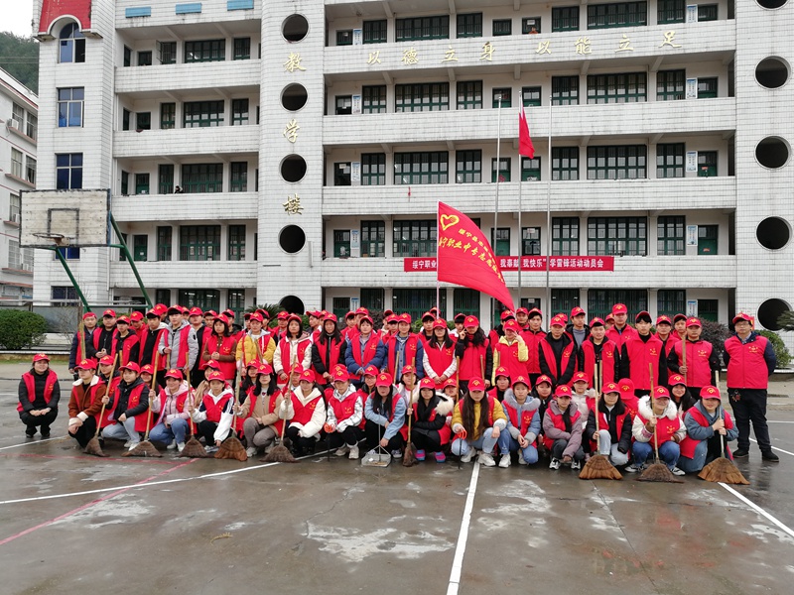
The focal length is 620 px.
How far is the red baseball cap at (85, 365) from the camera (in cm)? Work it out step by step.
Opposite edges: (77, 365), (97, 365)
Actual size ≈ 24.8 cm
Size in the image = 97 - 77 = 20 px
Depth = focal length × actual size / size in the image = 620 × 24.8 / 20 = 768.8 cm
